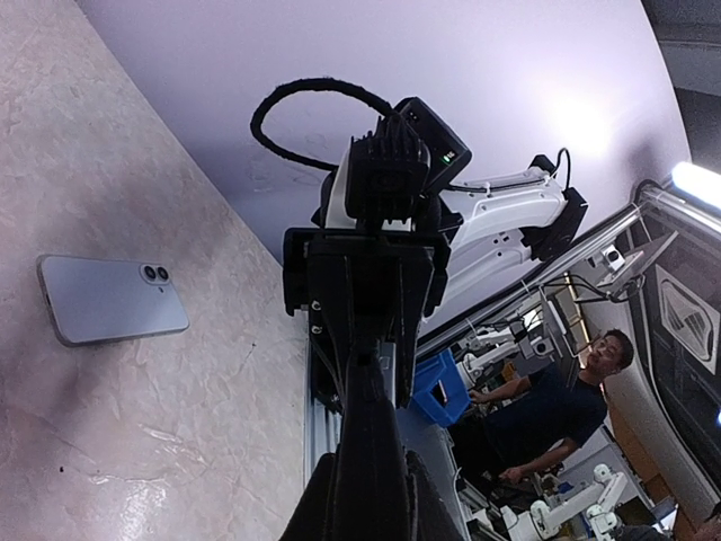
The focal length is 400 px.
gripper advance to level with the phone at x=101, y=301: 0.16 meters
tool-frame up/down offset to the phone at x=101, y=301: 0.05 meters down
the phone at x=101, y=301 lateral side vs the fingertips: left
